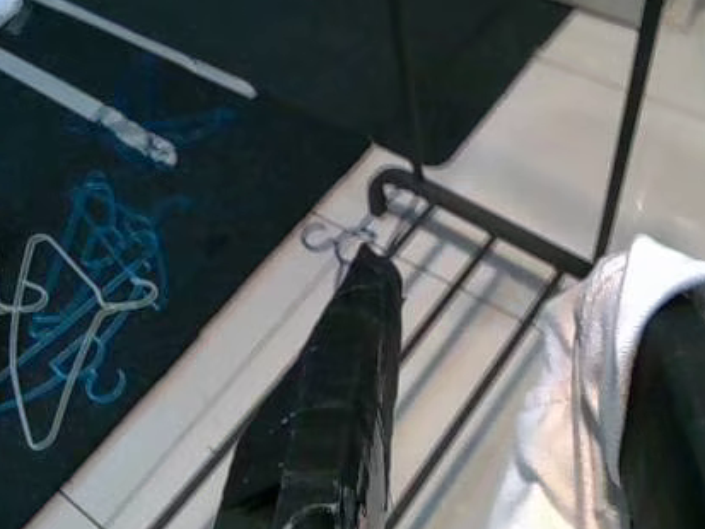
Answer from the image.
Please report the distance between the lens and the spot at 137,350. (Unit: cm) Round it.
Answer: 107cm
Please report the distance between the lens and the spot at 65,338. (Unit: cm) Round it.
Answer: 109cm
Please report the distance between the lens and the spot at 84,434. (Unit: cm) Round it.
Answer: 101cm
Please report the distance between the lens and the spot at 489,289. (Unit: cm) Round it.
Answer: 108cm
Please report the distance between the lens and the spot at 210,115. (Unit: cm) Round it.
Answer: 132cm
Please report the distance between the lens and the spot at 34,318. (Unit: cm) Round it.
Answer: 111cm
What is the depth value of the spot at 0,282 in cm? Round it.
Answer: 116cm
